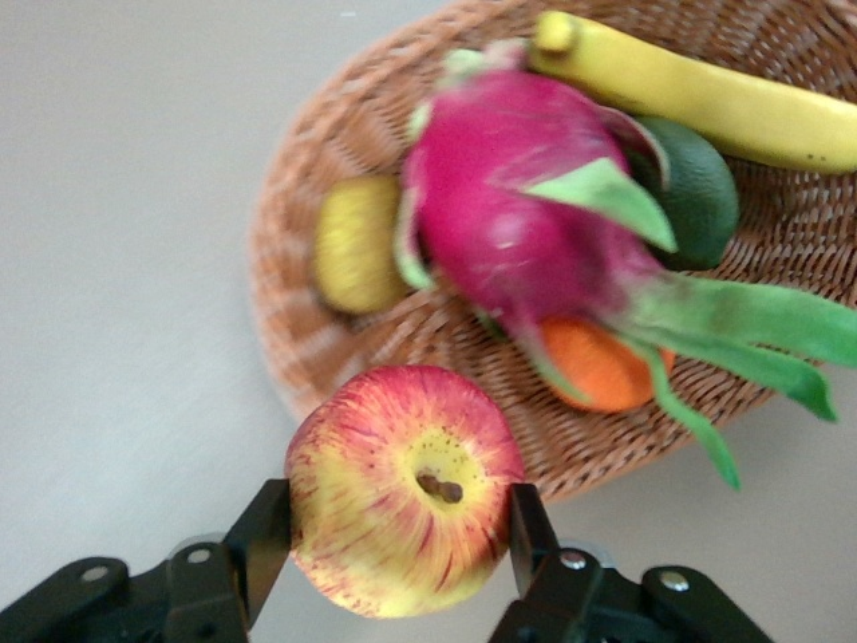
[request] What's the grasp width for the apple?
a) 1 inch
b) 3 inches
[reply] b
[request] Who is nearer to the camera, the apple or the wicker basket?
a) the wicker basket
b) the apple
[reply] b
